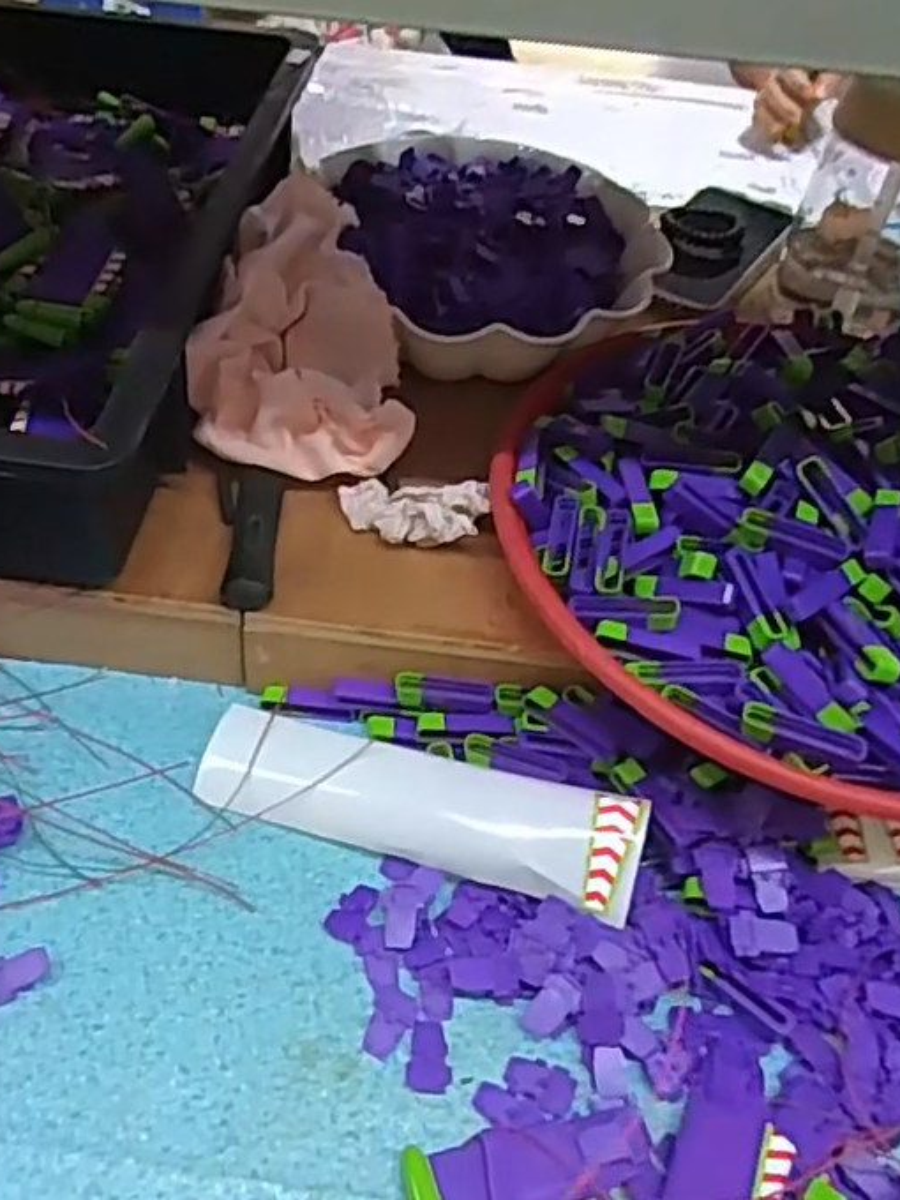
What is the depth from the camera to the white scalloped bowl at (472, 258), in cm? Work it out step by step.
Edges: (344, 244), (669, 244)
Actual size parallel to the image plane ≈ 19.3 cm
Apparent size = 669 − 344 = 325 px
Focal length ≈ 1020 px
Depth = focal length × actual size / apparent size = 1020 × 19.3 / 325 = 60.6 cm
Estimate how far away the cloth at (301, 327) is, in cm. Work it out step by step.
Edges: (303, 172), (305, 482)
Actual size parallel to the image plane ≈ 16.3 cm
Apparent size = √((305 − 303)² + (482 − 172)²) = 310 px
Depth = focal length × actual size / apparent size = 1020 × 16.3 / 310 = 53.6 cm
